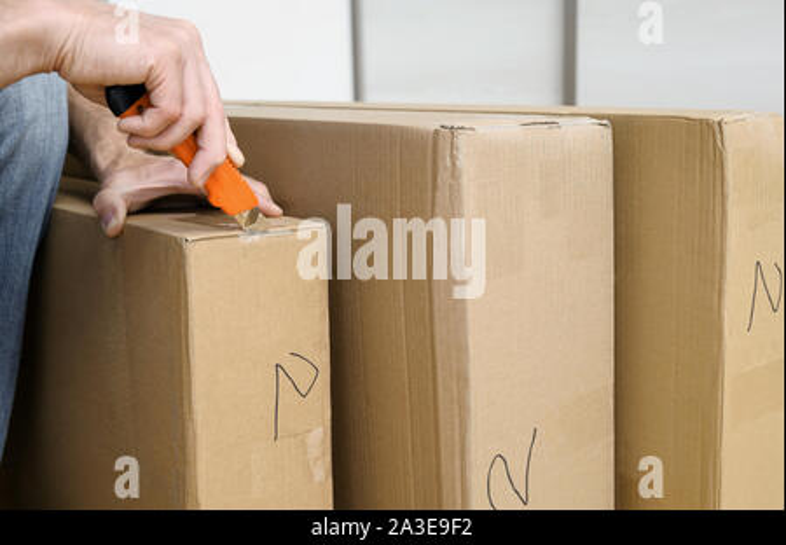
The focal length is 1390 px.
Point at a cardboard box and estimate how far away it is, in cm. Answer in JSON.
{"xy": [435, 343], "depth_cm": 111.4}
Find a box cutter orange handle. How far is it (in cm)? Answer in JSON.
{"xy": [186, 151], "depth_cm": 111.4}
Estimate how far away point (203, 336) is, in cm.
108.8
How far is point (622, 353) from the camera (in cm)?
124.5
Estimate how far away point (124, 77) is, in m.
1.07
